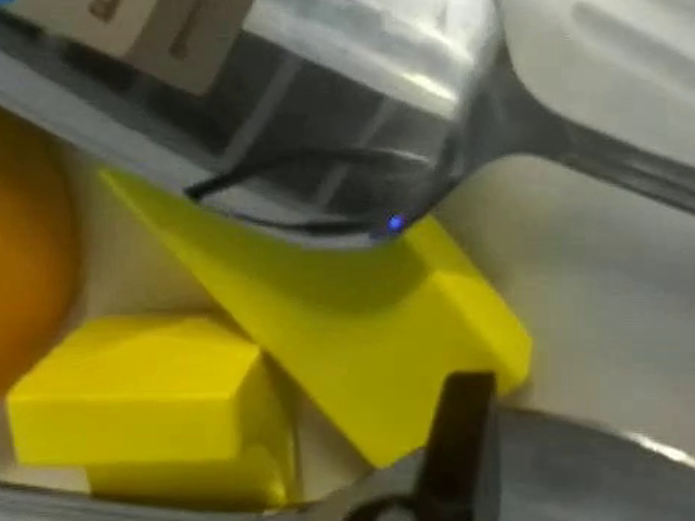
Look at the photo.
Estimate how far from the lens pixel <358, 11> is. (in cm) Round it. Tell me briefly.
Answer: Looks like 14 cm.
What's the distance from my viewpoint to pixel <256, 15> in cm? Round it. Tell me briefly.
Answer: Its depth is about 14 cm.
What's the camera's distance to pixel <608, 284> in cm? Round it. Tell me briefly.
Answer: It's 17 cm away.
Could you work out the distance between pixel <321, 365> and pixel <147, 260> in cm? Round it. Tell me briefly.
Answer: Estimated: 3 cm.
